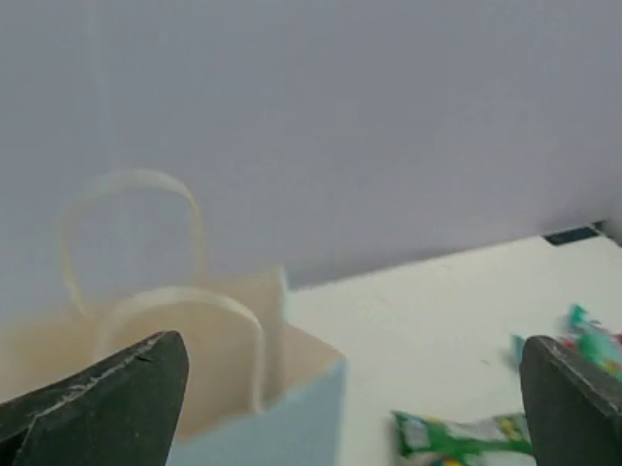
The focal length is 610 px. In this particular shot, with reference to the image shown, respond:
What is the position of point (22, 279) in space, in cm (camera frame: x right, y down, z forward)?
(-31.6, 5.3, 70.3)

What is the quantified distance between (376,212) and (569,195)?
36.7 cm

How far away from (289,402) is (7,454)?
276mm

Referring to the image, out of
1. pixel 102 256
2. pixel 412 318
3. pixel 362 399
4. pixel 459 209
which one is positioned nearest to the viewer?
pixel 362 399

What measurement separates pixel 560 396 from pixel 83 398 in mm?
86

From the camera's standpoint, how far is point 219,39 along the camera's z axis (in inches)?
25.58

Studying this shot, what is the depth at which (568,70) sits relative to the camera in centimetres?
84.8

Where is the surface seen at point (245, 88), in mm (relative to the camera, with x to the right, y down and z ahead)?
(-69, -156, 687)

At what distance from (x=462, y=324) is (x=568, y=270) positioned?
0.241 meters

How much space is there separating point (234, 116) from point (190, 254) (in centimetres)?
18.3

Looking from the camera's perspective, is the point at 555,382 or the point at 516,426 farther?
the point at 516,426

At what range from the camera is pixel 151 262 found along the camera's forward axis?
2.482 ft

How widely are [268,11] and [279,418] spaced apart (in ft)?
1.479

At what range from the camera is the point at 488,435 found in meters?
0.605

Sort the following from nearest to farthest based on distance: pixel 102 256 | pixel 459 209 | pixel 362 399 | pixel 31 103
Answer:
pixel 31 103, pixel 362 399, pixel 102 256, pixel 459 209

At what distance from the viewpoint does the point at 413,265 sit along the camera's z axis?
0.912 metres

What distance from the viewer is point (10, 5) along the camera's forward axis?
56.7cm

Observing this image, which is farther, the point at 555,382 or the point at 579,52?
the point at 579,52

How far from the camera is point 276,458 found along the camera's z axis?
380 mm

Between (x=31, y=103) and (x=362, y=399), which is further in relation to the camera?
(x=362, y=399)

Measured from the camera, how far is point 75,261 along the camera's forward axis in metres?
0.717

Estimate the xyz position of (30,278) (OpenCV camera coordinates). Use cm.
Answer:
(-30.9, 5.1, 70.5)

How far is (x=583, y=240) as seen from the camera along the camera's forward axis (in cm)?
99.2
